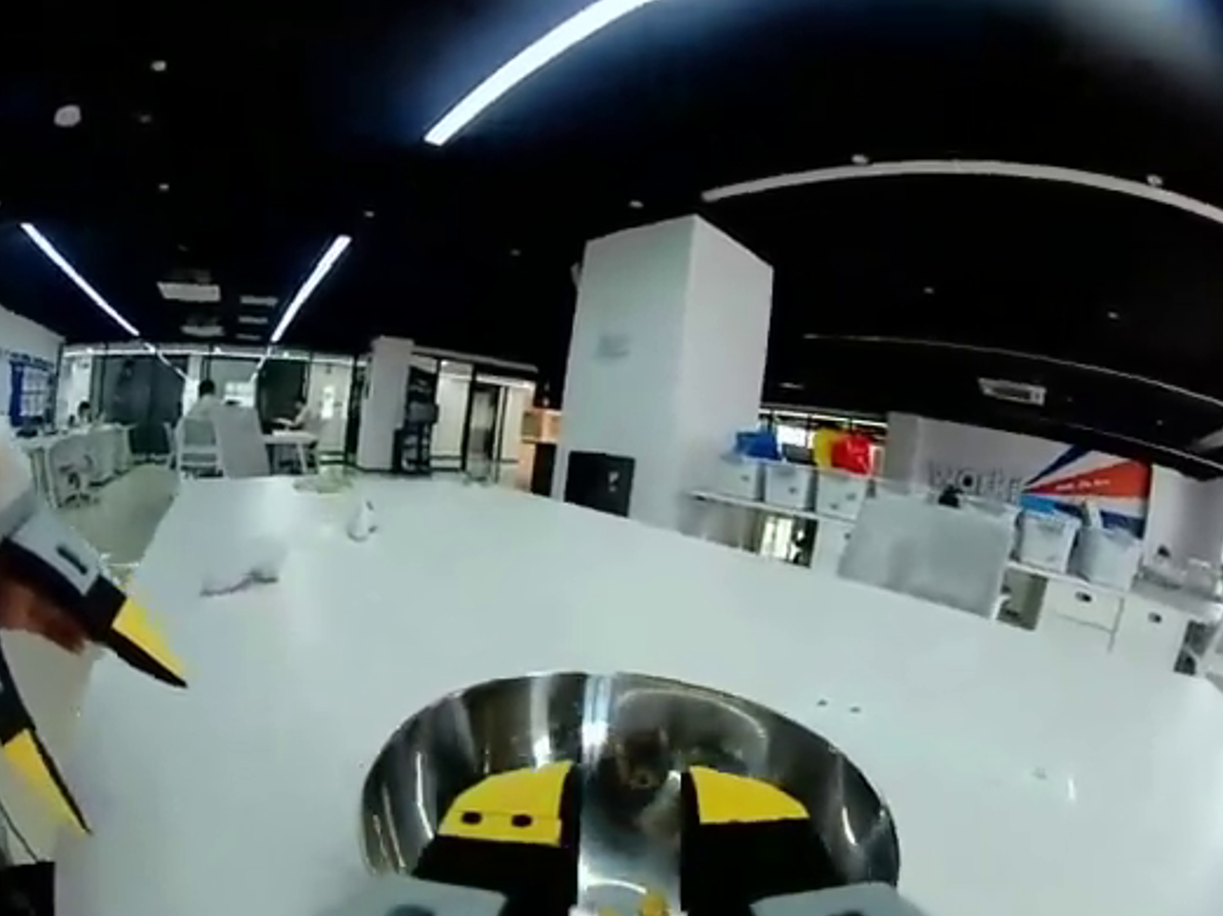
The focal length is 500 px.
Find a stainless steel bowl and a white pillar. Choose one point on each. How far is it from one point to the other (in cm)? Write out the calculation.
Stainless steel bowl: pixel (634, 729), depth: about 23.0 cm
White pillar: pixel (677, 299), depth: about 287.7 cm
Gap in the image plane: about 158.5 cm
Depth gap = 287.7 - 23.0 = 264.7 cm
Total distance = sqrt(gap in the image plane^2 + depth gap^2) = sqrt(158.5^2 + 264.7^2) = 308.5 cm
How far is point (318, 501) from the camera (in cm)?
106.7
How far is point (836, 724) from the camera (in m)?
0.393
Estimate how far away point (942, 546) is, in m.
1.150
